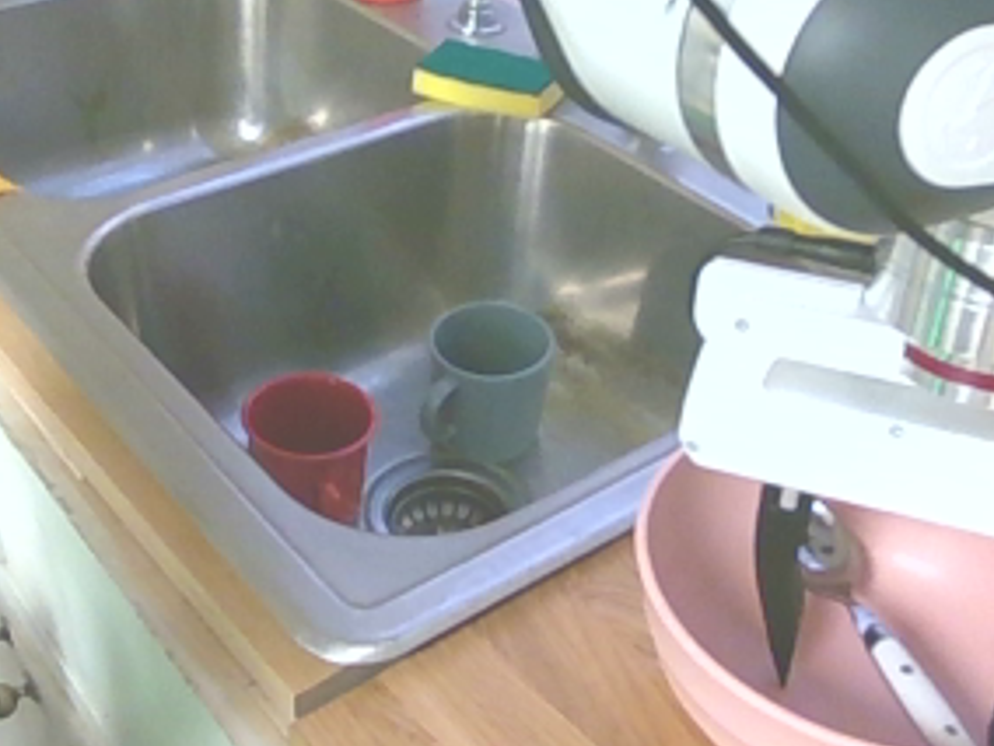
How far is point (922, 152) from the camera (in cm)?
36.4
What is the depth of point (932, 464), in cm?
49.1
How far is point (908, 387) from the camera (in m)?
0.487
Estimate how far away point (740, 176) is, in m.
0.400
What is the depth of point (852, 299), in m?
0.492
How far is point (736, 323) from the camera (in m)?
0.503
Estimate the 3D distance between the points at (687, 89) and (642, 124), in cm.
4.5
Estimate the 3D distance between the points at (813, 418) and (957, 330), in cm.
7.2
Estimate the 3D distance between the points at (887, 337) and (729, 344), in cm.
5.5
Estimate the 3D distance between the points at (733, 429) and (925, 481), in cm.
6.9
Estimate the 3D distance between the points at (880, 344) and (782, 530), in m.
0.091
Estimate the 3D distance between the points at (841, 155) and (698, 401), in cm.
17.3
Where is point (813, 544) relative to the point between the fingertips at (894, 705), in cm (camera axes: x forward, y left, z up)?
-2.4, 4.0, 6.8
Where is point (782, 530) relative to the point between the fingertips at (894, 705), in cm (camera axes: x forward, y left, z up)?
-2.0, 5.1, 7.3
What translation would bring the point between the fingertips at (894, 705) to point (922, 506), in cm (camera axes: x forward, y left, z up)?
-5.6, 1.1, 8.7
